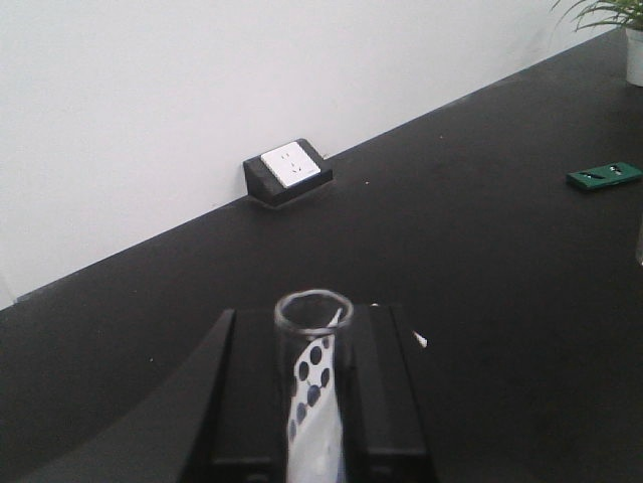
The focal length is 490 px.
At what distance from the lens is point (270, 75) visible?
90.0 centimetres

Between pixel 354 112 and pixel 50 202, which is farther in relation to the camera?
pixel 354 112

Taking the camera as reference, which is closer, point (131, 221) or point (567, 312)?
point (567, 312)

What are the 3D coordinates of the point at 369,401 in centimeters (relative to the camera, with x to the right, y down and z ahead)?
(1.0, 3.2, 8.7)

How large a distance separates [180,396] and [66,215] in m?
0.748

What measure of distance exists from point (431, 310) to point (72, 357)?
0.443 meters

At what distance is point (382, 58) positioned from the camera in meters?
1.067

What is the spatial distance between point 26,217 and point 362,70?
683 mm

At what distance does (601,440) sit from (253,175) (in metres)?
0.653

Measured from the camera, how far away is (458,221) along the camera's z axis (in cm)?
77.7

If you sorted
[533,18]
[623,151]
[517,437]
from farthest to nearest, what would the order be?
[533,18] → [623,151] → [517,437]

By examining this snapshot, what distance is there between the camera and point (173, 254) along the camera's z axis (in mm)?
794

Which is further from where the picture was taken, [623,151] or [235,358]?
[623,151]

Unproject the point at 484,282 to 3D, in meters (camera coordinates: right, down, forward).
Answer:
(0.224, 0.081, 0.642)

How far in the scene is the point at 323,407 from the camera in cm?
10.0

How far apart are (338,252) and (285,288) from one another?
0.110 metres

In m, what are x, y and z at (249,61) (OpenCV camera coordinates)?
(-0.107, -0.274, 0.862)

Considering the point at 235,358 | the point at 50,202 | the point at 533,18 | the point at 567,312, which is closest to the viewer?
the point at 235,358

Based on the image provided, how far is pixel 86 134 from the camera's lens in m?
0.727

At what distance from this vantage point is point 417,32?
1.114 metres

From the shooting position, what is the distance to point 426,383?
9.0 cm

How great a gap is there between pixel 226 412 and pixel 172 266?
0.707 m

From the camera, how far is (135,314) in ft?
2.199
